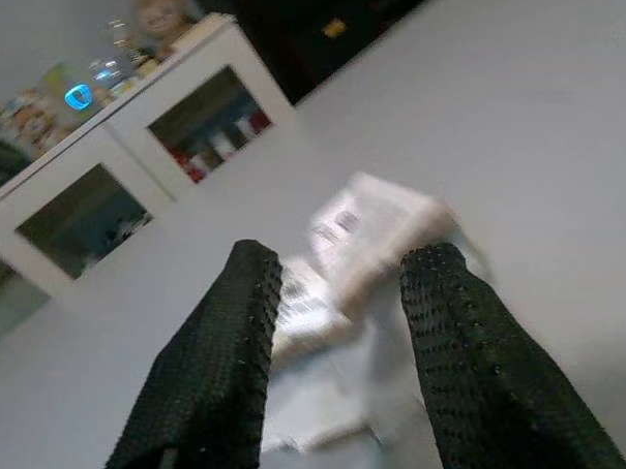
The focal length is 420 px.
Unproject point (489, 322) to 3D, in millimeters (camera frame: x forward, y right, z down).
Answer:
(69, 29, 14)

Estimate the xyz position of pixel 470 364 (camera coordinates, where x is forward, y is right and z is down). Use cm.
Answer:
(6.7, 2.5, 2.1)

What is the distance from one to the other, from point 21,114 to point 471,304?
1.223 metres

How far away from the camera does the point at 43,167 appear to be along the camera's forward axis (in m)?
0.863

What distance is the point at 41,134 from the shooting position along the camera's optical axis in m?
1.031

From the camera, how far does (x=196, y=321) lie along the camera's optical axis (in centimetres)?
7.0

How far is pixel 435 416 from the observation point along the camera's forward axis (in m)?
0.082

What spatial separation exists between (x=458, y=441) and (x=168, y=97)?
0.930 m

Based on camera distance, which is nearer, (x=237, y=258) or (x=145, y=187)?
(x=237, y=258)

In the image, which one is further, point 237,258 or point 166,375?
point 237,258

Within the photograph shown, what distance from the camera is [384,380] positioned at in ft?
0.417

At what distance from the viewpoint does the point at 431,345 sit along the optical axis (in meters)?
0.082

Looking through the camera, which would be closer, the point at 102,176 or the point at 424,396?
the point at 424,396

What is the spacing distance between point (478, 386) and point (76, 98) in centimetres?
121.7

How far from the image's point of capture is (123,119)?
0.869 m

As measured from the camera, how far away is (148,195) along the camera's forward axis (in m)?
0.928

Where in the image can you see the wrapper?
[364, 241]

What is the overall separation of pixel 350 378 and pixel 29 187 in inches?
37.68
